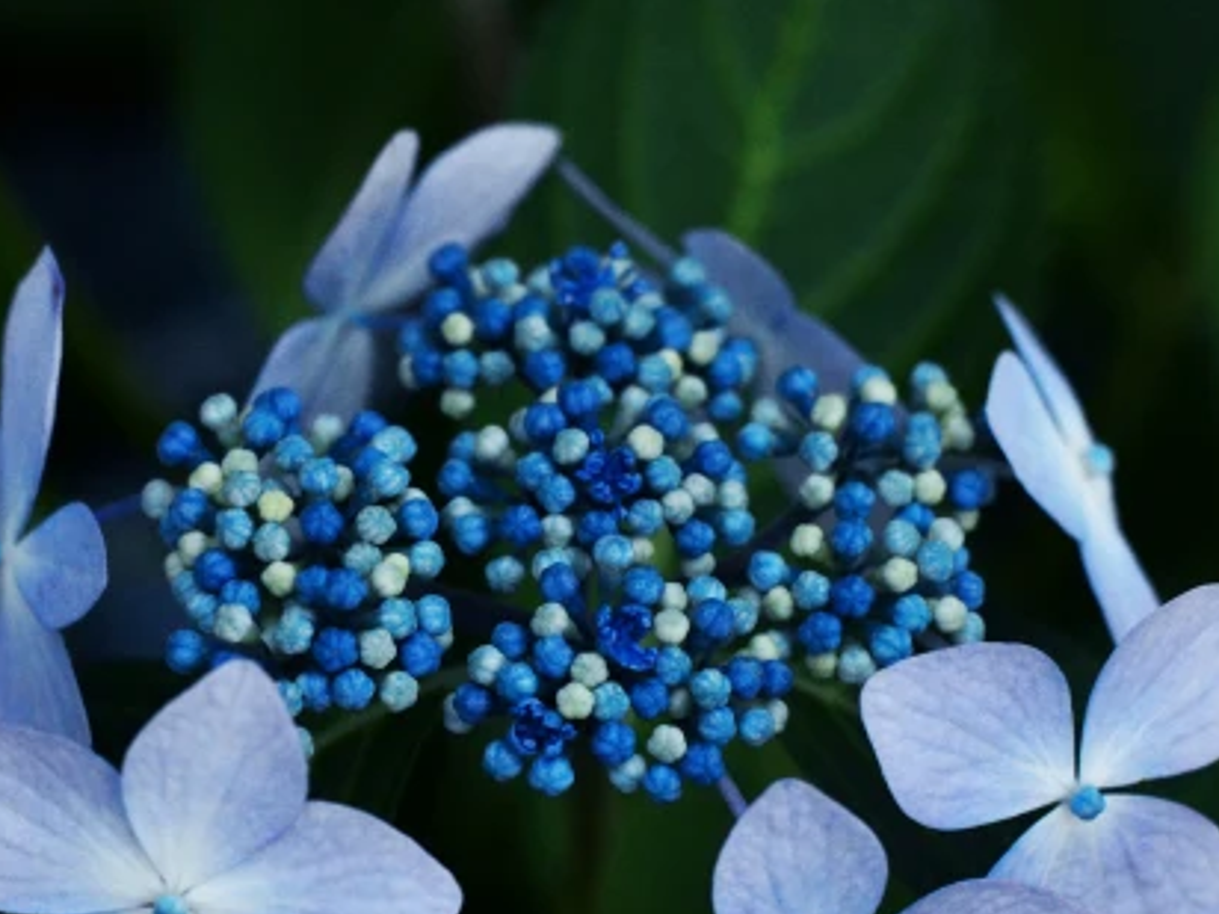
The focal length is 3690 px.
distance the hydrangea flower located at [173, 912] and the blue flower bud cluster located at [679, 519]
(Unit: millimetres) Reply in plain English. The direct distance between the hydrangea flower located at [173, 912] and the blue flower bud cluster located at [679, 519] works out to 43 mm.
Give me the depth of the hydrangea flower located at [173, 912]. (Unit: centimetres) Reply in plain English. In camera coordinates, the hydrangea flower located at [173, 912] has a depth of 22.3 cm.
